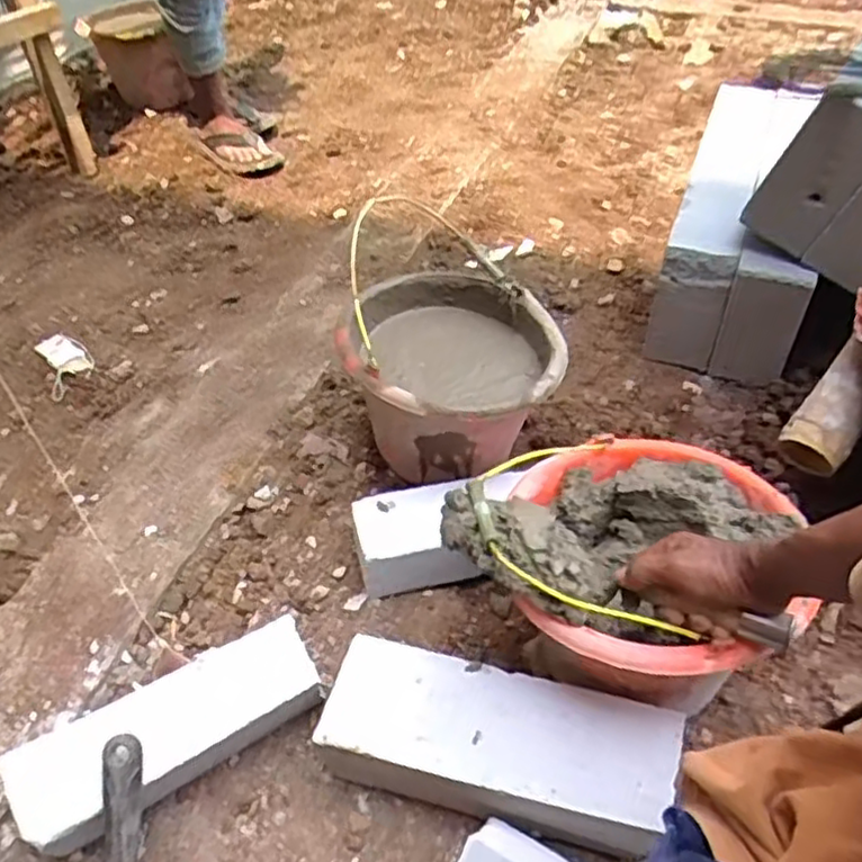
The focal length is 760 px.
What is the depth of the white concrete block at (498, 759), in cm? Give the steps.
Opposite edges: (327, 698), (675, 792)
True span ~ 34.3 cm
Span in pixels = sqrt((675 - 327)**2 + (792 - 698)**2) = 360 px
Distance from the camera = focal length * true span / span in pixels = 760 * 34.3 / 360 = 72.4 cm
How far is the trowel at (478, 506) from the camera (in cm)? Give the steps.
Opposite edges: (445, 494), (784, 649)
True span ~ 32.7 cm
Span in pixels = sqrt((784 - 445)**2 + (649 - 494)**2) = 373 px
Distance from the camera = focal length * true span / span in pixels = 760 * 32.7 / 373 = 66.6 cm
